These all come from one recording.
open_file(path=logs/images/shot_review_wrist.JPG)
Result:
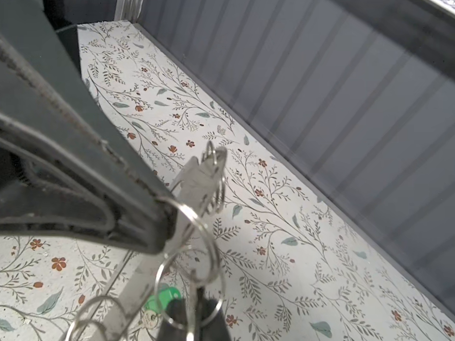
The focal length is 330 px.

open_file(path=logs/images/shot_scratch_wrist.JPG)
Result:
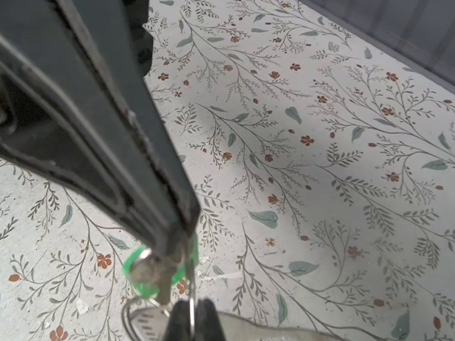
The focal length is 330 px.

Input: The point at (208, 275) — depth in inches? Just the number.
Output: 13.6
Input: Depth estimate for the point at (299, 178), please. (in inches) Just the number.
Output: 16.4
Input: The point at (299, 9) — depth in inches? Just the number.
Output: 24.5
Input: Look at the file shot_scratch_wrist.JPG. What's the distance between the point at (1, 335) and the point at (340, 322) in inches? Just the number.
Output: 12.5
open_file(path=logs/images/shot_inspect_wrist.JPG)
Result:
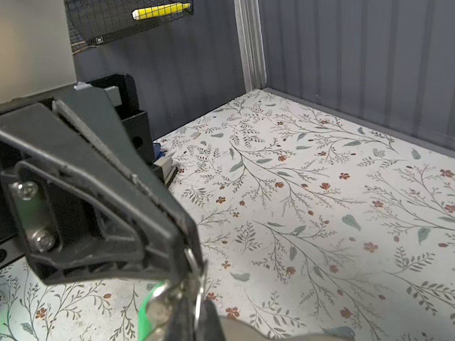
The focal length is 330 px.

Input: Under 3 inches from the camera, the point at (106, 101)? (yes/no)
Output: No
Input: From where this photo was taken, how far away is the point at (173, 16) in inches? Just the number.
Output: 23.1
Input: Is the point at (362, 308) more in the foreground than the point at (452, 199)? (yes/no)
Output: Yes
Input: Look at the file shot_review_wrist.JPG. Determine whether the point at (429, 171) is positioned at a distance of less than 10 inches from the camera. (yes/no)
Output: No
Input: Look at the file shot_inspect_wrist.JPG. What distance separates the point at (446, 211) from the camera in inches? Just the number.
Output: 19.5
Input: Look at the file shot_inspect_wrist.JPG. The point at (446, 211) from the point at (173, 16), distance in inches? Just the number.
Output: 20.7
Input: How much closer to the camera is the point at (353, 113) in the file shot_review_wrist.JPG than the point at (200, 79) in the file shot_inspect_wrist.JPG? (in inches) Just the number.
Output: 9.9
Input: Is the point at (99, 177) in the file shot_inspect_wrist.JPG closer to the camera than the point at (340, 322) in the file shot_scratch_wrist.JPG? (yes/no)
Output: Yes
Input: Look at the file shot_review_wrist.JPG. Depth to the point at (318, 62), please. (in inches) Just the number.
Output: 23.5
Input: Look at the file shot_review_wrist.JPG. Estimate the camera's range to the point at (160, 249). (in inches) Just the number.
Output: 3.4
